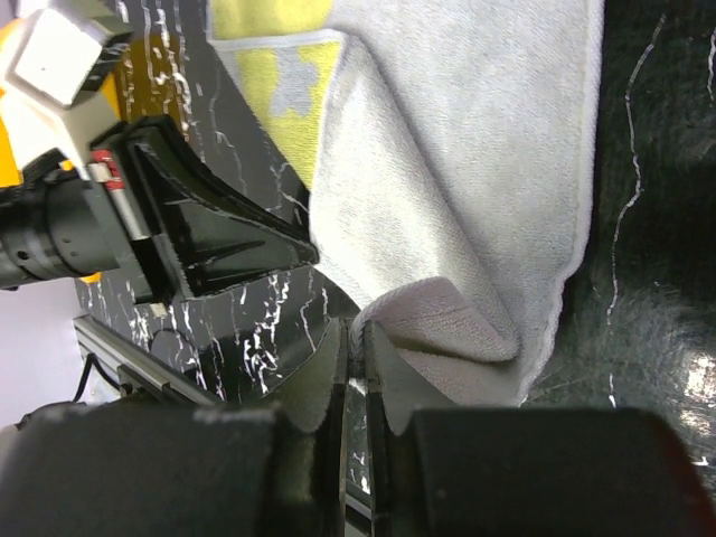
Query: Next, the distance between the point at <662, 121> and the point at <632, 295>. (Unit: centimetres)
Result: I'd say 6.6 cm.
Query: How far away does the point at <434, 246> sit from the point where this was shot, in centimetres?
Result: Roughly 21.5 cm from the viewpoint.
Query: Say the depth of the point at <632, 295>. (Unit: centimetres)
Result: About 17.4 cm from the camera.
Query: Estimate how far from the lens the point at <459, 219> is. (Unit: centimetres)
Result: Maybe 21.7 cm.
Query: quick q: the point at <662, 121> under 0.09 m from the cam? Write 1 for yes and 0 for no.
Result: 0
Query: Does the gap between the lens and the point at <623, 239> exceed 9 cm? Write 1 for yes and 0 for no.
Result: 1
